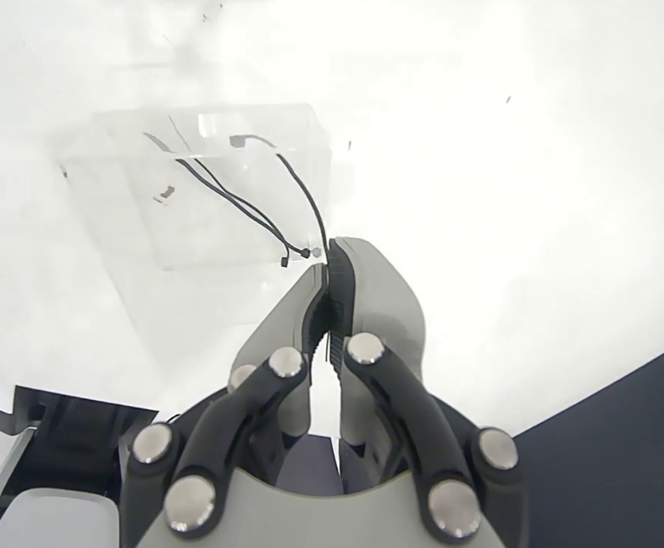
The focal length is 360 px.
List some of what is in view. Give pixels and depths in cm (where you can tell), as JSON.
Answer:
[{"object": "black zip tie", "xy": [307, 189]}, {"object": "clear box", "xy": [125, 212]}, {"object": "table", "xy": [499, 34], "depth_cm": 13.2}]

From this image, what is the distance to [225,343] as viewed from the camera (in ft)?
0.779

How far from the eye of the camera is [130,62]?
11.5 centimetres

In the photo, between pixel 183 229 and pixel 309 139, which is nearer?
pixel 309 139

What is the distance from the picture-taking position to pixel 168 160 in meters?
0.143

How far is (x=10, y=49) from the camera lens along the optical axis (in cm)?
10.4

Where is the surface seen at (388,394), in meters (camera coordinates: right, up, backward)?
(0.012, -0.025, -0.079)

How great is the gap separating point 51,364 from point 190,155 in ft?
0.616

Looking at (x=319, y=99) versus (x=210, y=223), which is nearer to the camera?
(x=319, y=99)

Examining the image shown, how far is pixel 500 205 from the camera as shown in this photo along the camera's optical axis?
194 mm

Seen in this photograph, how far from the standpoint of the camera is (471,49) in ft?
0.441

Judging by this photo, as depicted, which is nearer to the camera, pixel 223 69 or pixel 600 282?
pixel 223 69

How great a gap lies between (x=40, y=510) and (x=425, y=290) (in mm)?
561

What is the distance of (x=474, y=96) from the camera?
14.8cm

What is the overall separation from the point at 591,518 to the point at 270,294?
63.1 centimetres

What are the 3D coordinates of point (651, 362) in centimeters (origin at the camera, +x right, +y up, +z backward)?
(34.4, -9.5, -38.8)

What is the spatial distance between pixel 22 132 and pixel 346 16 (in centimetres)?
13.0

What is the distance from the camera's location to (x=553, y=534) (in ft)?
1.845
